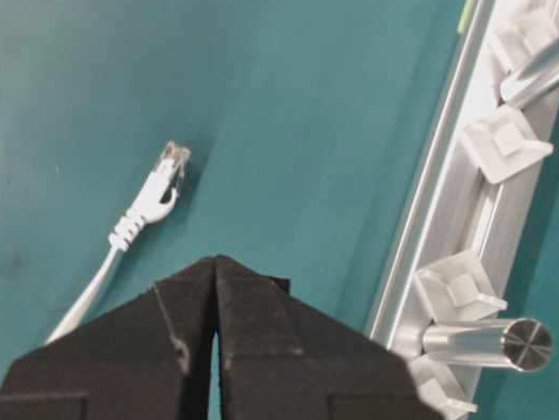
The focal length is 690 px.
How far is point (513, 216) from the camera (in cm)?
20.9
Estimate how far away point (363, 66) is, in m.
0.25
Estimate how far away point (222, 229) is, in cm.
23.5
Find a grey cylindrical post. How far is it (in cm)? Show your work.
Position in the image: (518, 343)
Endpoints: (487, 320), (487, 366)
Span in pixels = 366 - 320 = 46 px
Physical span ≈ 1.1 cm
Distance from the camera = focal length * physical span / span in pixels = 690 * 1.1 / 46 = 16.5 cm
